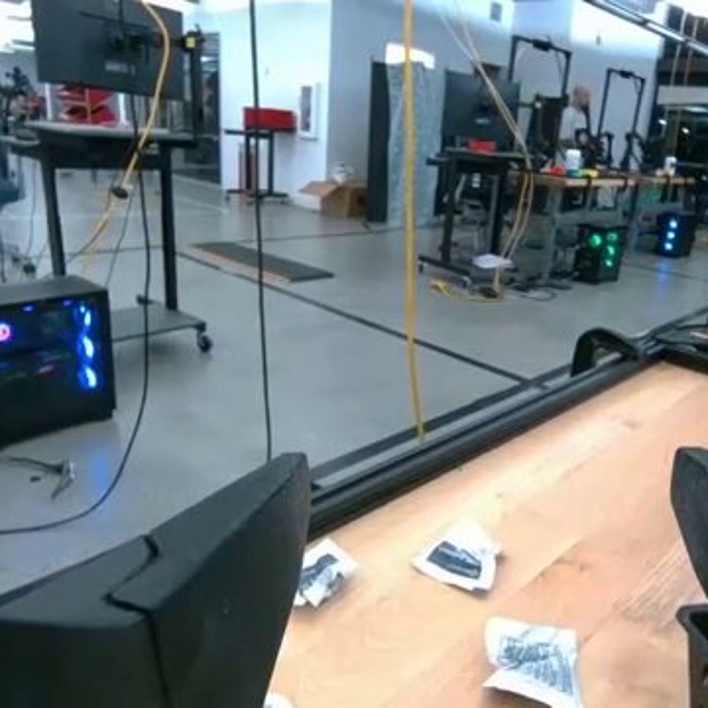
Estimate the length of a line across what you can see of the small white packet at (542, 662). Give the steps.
Physical size ≈ 4.2 cm
Edges: (491, 661), (575, 664)
Apparent size = √((575 − 491)² + (664 − 661)²) = 84 px
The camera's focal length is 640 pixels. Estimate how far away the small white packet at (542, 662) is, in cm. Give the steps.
Depth = focal length × physical size ÷ apparent size = 640 × 4.2 ÷ 84 = 32.0 cm
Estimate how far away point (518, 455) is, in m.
0.511
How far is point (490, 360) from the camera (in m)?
2.577
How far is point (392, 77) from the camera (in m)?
4.364
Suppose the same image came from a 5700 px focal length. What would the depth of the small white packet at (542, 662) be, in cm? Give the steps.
Depth = focal length × physical size ÷ apparent size = 5700 × 4.2 ÷ 84 = 285.0 cm
